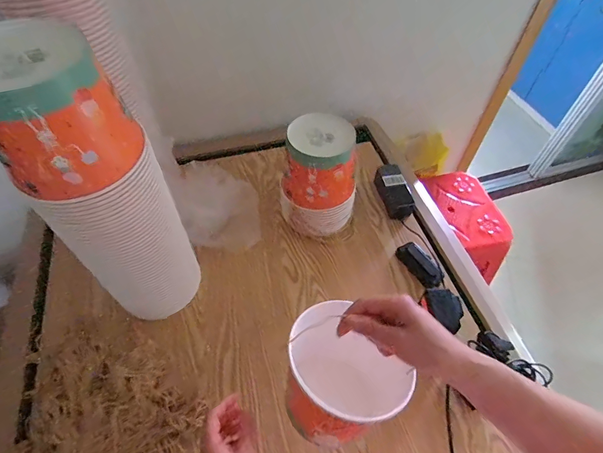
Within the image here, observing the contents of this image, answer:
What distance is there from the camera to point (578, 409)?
352 millimetres

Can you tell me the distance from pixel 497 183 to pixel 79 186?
2140 mm

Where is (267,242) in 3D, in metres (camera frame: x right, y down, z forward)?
(-0.073, 0.034, 0.802)

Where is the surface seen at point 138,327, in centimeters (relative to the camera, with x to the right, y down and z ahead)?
(-30.4, 18.8, 68.9)

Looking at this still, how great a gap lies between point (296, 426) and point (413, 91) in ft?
3.719

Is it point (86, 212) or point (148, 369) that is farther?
point (148, 369)

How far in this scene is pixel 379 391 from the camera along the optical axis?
545 millimetres

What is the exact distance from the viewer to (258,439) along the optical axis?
58.8 centimetres

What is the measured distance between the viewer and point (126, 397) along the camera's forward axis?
588 millimetres

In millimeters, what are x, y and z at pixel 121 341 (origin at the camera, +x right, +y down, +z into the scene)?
(-321, 205, 659)

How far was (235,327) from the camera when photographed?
2.310 feet

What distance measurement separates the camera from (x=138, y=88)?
0.661 metres

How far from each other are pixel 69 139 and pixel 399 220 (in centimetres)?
66.1

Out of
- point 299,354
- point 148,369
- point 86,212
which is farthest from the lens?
point 148,369

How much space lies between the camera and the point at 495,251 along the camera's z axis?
1062 mm

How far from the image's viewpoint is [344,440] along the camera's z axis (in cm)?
59.2

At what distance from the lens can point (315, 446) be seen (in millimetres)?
587

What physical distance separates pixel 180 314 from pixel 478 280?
612 mm

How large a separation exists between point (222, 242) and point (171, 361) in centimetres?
25.8

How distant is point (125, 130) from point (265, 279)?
420 mm

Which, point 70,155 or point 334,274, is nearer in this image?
point 70,155

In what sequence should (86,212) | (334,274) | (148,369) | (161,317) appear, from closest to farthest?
(86,212)
(148,369)
(161,317)
(334,274)

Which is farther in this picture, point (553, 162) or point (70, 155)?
point (553, 162)
